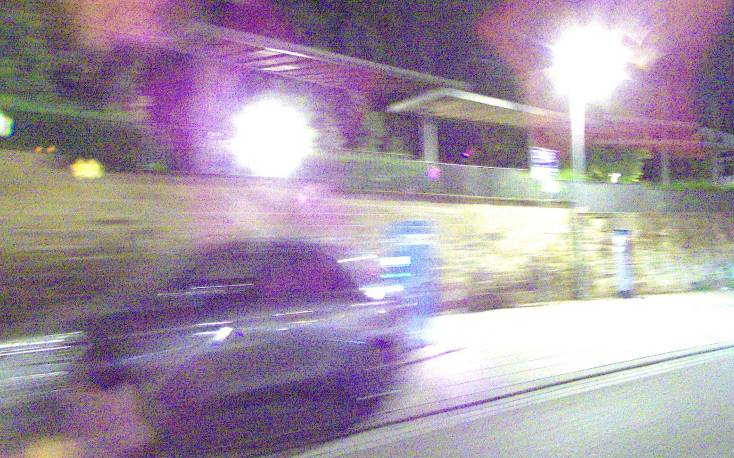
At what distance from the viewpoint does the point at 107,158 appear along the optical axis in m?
7.71

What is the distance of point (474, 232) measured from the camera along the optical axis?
35.8ft

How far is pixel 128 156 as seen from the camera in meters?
7.72

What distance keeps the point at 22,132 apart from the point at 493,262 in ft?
31.4

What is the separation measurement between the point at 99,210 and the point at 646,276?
14954mm

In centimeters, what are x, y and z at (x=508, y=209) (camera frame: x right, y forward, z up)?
(350, 1166, 46)

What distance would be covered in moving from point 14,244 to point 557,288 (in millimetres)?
11746

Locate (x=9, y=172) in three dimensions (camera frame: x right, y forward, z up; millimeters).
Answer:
(-4592, 5793, 701)

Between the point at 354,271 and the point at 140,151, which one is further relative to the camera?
the point at 140,151

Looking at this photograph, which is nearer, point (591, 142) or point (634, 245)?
point (634, 245)

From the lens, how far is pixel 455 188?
11982 mm

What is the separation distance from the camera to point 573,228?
1283cm

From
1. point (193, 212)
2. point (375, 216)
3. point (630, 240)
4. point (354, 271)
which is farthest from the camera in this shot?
point (630, 240)

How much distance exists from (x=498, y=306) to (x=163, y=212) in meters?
7.17

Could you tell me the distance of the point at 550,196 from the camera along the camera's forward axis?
1257cm

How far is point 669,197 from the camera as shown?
1717cm

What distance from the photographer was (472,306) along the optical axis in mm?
10362

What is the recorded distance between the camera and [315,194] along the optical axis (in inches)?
334

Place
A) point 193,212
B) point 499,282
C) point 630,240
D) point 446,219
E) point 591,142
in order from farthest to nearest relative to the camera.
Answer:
point 591,142 → point 630,240 → point 499,282 → point 446,219 → point 193,212

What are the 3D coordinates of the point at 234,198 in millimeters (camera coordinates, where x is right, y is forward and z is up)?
(-2166, 7492, 479)

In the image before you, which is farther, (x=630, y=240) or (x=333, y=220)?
(x=630, y=240)

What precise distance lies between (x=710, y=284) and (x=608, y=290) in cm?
579

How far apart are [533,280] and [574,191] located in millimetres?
2588
